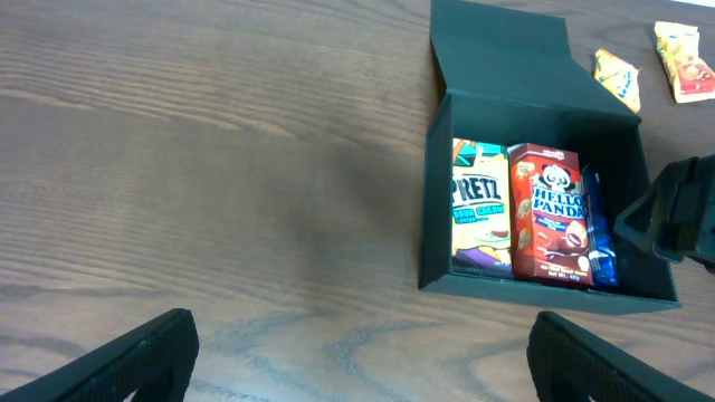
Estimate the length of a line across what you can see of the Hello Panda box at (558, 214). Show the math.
Physical span ≈ 6.8 cm
Opposite edges: (514, 216), (586, 213)
Span in pixels = √((586 − 514)² + (216 − 213)²) = 72 px
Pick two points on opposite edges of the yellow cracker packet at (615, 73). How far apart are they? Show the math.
Physical span ≈ 7.2 cm
Opposite edges: (595, 56), (638, 93)
Span in pixels = √((638 − 595)² + (93 − 56)²) = 57 px
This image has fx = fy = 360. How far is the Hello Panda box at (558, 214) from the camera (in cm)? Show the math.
Distance from the camera = focal length × physical span ÷ span in pixels = 360 × 6.8 ÷ 72 = 34.0 cm
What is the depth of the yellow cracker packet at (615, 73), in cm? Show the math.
Distance from the camera = focal length × physical span ÷ span in pixels = 360 × 7.2 ÷ 57 = 45.5 cm
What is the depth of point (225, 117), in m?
0.406
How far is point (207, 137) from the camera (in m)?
0.394
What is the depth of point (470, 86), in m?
0.361
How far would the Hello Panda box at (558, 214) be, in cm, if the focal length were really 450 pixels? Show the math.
Distance from the camera = focal length × physical span ÷ span in pixels = 450 × 6.8 ÷ 72 = 42.5 cm
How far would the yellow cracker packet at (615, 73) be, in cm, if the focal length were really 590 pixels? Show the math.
Distance from the camera = focal length × physical span ÷ span in pixels = 590 × 7.2 ÷ 57 = 74.5 cm
